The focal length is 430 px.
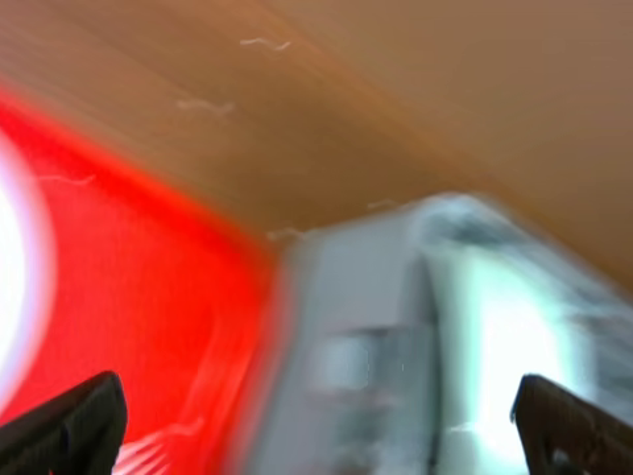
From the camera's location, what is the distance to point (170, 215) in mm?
224

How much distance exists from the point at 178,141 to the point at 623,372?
38.7cm

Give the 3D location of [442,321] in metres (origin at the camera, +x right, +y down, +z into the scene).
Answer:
(0.054, 0.036, 0.181)

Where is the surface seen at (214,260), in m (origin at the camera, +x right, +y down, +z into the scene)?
(-0.055, 0.013, 0.233)

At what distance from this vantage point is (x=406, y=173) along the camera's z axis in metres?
0.343

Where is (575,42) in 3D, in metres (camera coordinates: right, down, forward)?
(0.157, -0.118, 0.256)

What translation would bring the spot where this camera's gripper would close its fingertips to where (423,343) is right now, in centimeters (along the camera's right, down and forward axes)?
(4.3, 0.9, 8.0)

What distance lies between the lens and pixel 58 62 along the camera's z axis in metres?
0.211

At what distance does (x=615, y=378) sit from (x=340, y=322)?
296 mm

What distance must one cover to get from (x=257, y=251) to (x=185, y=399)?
0.087m

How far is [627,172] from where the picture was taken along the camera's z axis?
1.122ft

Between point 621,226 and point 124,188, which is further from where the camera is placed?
point 621,226

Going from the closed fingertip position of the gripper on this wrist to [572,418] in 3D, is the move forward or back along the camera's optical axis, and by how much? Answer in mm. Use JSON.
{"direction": "back", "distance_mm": 21}

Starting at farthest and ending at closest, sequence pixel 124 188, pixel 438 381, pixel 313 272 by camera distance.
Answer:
pixel 313 272 → pixel 124 188 → pixel 438 381

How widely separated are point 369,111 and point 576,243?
0.287 m

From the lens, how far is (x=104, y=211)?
206 mm

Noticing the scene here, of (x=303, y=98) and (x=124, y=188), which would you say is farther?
(x=303, y=98)

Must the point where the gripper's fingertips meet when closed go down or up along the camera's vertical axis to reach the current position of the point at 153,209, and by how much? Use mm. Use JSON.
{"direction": "up", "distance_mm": 49}

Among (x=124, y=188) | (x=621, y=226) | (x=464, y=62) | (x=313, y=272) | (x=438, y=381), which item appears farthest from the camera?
(x=621, y=226)

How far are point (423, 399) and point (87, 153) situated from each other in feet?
0.619

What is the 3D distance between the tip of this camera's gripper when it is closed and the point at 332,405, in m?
0.097

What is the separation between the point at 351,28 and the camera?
28.7cm

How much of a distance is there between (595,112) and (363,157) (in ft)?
0.544

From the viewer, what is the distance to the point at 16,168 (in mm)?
188

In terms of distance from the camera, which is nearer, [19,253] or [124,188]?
[19,253]

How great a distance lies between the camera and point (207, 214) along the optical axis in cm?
23.8

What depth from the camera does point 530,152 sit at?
1.146ft
